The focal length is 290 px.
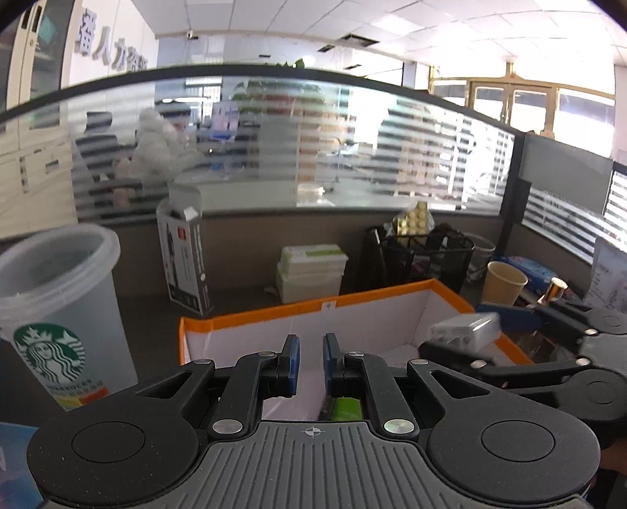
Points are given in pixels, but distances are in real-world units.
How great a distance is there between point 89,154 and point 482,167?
71.6 centimetres

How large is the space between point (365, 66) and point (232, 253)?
5517 millimetres

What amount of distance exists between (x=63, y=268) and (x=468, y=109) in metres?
0.679

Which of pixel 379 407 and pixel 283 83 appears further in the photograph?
pixel 283 83

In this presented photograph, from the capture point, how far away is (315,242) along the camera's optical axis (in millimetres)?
476

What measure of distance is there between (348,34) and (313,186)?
466.4 cm

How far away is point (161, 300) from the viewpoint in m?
0.418

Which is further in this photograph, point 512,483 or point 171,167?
point 171,167

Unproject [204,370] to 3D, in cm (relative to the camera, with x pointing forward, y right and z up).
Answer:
(8.5, -3.5, -3.2)

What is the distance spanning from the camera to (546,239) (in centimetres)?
50.4

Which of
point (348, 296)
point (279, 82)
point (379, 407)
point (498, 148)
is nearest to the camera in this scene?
point (379, 407)

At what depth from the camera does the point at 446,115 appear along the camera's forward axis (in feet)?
1.444

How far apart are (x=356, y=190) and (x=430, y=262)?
0.552 ft

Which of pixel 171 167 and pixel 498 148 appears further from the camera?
pixel 498 148

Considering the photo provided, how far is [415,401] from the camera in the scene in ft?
0.262

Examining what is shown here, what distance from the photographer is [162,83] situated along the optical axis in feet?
0.972

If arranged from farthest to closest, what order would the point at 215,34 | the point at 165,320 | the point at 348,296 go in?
the point at 215,34
the point at 165,320
the point at 348,296

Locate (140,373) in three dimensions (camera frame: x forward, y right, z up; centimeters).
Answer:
(29.1, -20.9, -12.4)

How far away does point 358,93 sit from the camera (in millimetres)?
385

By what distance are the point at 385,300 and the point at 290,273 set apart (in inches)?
6.44

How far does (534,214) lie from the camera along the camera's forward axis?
0.533 m

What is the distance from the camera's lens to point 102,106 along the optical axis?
27.8 cm

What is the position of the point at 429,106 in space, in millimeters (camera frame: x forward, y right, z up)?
(424, 201, 286)
